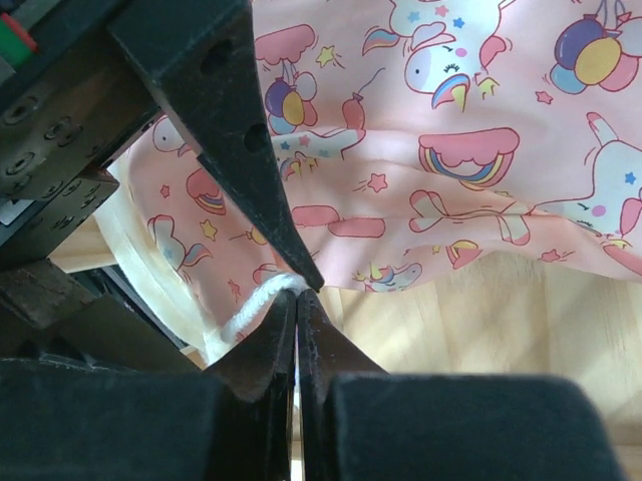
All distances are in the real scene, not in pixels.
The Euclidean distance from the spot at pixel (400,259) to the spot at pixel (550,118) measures 79 mm.
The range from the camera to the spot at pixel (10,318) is 103 mm.
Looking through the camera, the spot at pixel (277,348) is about 91 mm away.
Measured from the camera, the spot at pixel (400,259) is 196 mm away.
